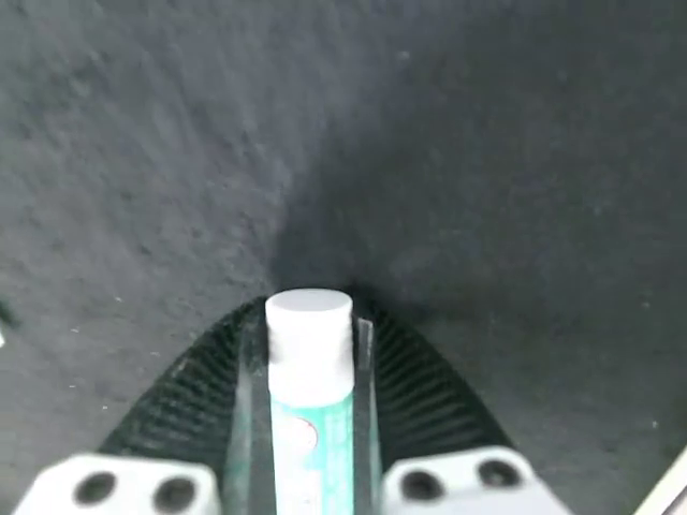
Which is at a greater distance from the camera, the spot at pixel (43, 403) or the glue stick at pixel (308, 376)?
spot at pixel (43, 403)
